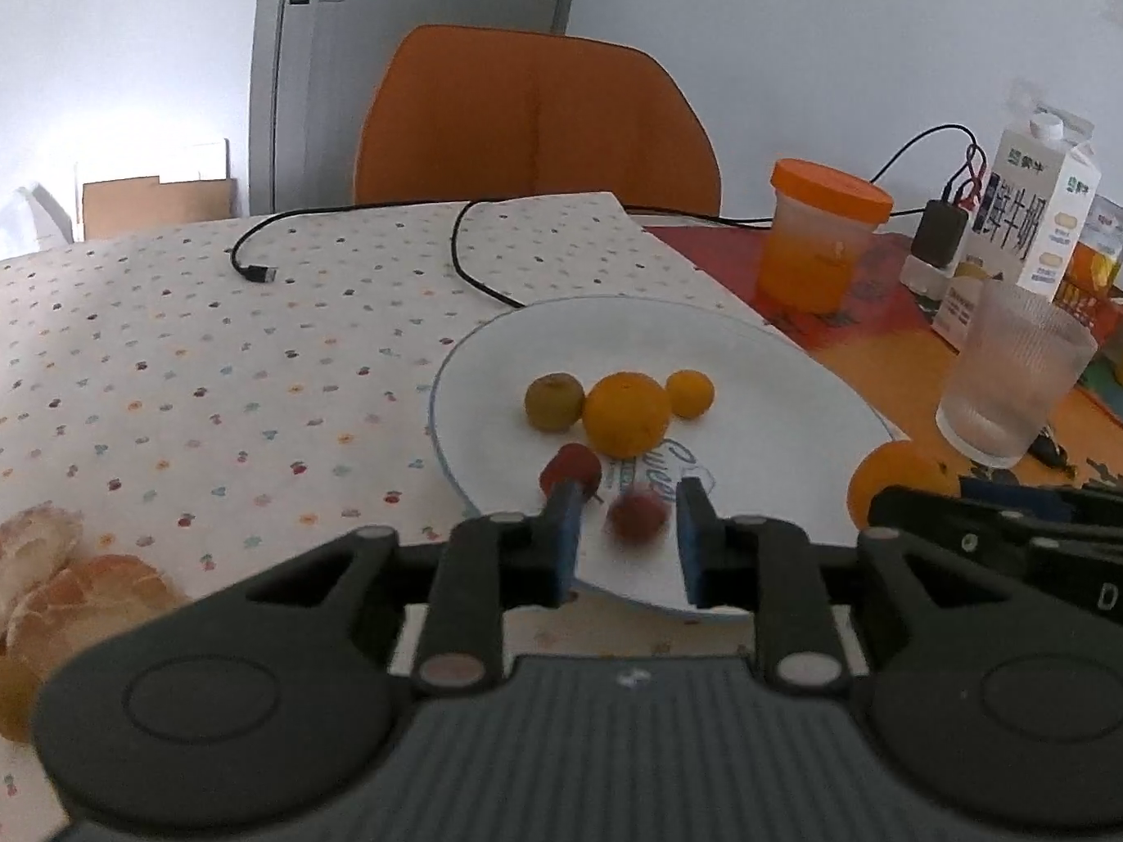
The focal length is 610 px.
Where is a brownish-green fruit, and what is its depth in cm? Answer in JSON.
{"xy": [552, 400], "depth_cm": 26.6}
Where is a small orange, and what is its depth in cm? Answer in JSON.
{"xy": [689, 391], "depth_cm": 30.0}
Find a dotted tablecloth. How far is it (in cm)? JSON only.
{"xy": [188, 334], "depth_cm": 27.8}
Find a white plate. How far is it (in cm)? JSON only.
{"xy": [787, 374], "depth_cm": 32.0}
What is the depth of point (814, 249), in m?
0.461
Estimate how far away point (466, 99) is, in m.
0.655
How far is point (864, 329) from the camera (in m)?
0.487
